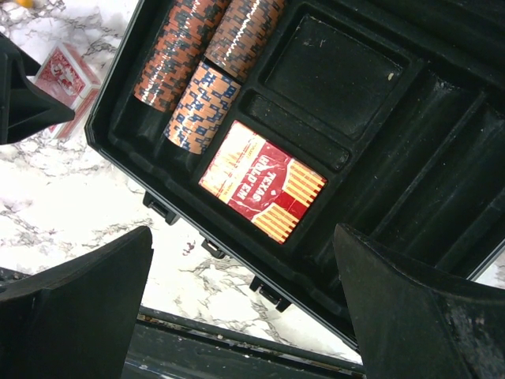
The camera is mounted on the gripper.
Between the rolls and the box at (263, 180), the end-of-arm tool is nearest to the box.
